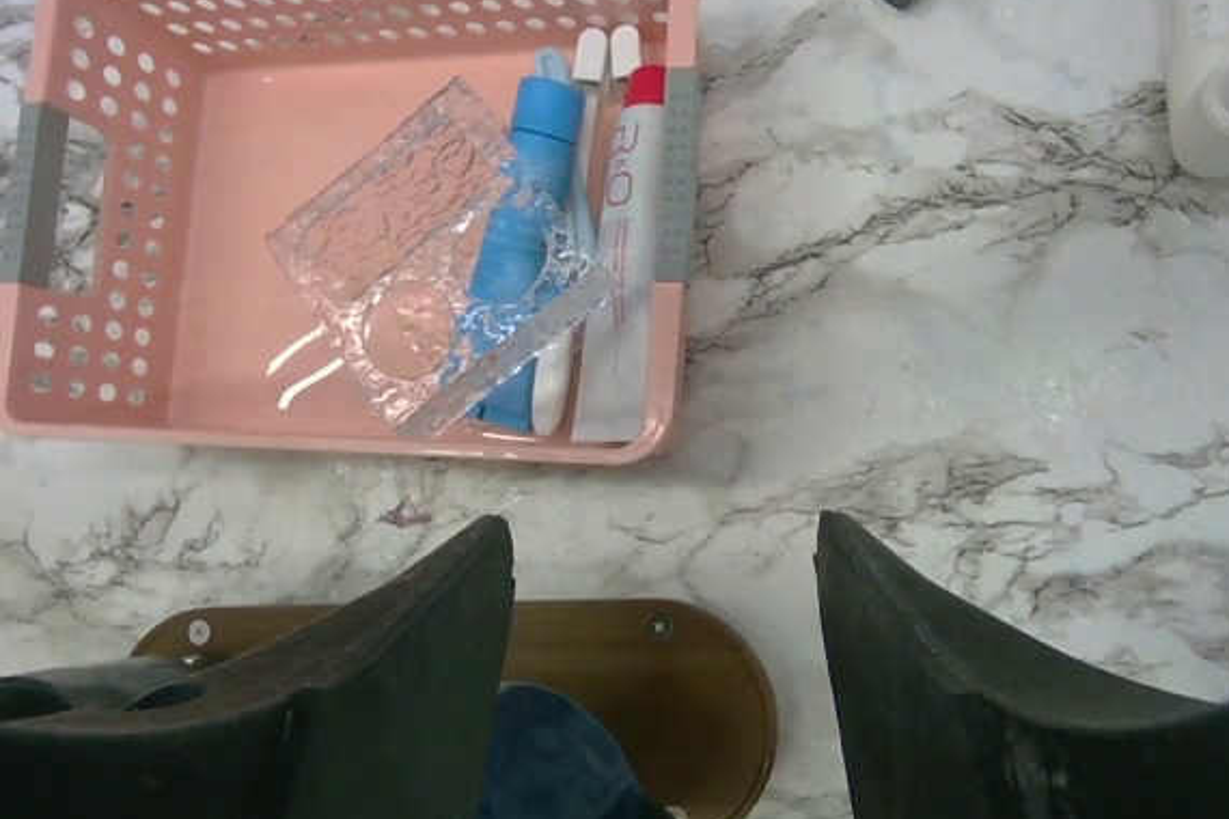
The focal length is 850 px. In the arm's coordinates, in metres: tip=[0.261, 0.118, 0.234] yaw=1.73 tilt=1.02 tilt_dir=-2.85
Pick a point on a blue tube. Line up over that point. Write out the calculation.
Blue tube: at (548, 106)
Going straight down, the gripper lands at: (793, 540)
Gap right in the picture ≈ -0.091 m
Gap up in the picture ≈ 0.180 m
Picture right, in the arm's axes = (cos(yaw), sin(yaw)) = (cos(1.73), sin(1.73)) = (-0.159, 0.987)
Picture up, in the arm's axes = (-sin(yaw), cos(yaw)) = (-0.987, -0.159)
Move = gap right × picture right + gap up × picture up = -0.091 × (-0.159, 0.987) + 0.180 × (-0.987, -0.159) = (-0.163, -0.118) m
Target = tip + move = (0.261, 0.118) + (-0.163, -0.118) = (0.098, 0.000) m
Length of the move = √((-0.163)² + (-0.118)²) = 0.201 m
Lined up to begin with (within 0.02 m)? 0.201 ≥ 0.02, so no
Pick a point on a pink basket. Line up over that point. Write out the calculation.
Pink basket: at (242, 72)
Going straight down, the gripper lands at: (793, 540)
Gap right in the picture ≈ -0.278 m
Gap up in the picture ≈ 0.245 m
Picture right, in the arm's axes = (cos(yaw), sin(yaw)) = (cos(1.73), sin(1.73)) = (-0.159, 0.987)
Picture up, in the arm's axes = (-sin(yaw), cos(yaw)) = (-0.987, -0.159)
Move = gap right × picture right + gap up × picture up = -0.278 × (-0.159, 0.987) + 0.245 × (-0.987, -0.159) = (-0.198, -0.313) m
Target = tip + move = (0.261, 0.118) + (-0.198, -0.313) = (0.063, -0.195) m
Length of the move = √((-0.198)² + (-0.313)²) = 0.370 m
Lined up to begin with (within 0.02 m)? 0.370 ≥ 0.02, so no
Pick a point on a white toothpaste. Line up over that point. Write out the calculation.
White toothpaste: at (611, 401)
Going straight down, the gripper lands at: (793, 540)
Gap right in the picture ≈ -0.068 m
Gap up in the picture ≈ 0.056 m
Picture right, in the arm's axes = (cos(yaw), sin(yaw)) = (cos(1.73), sin(1.73)) = (-0.159, 0.987)
Picture up, in the arm's axes = (-sin(yaw), cos(yaw)) = (-0.987, -0.159)
Move = gap right × picture right + gap up × picture up = -0.068 × (-0.159, 0.987) + 0.056 × (-0.987, -0.159) = (-0.044, -0.076) m
Target = tip + move = (0.261, 0.118) + (-0.044, -0.076) = (0.217, 0.042) m
Length of the move = √((-0.044)² + (-0.076)²) = 0.088 m
Lined up to begin with (within 0.02 m)? 0.088 ≥ 0.02, so no
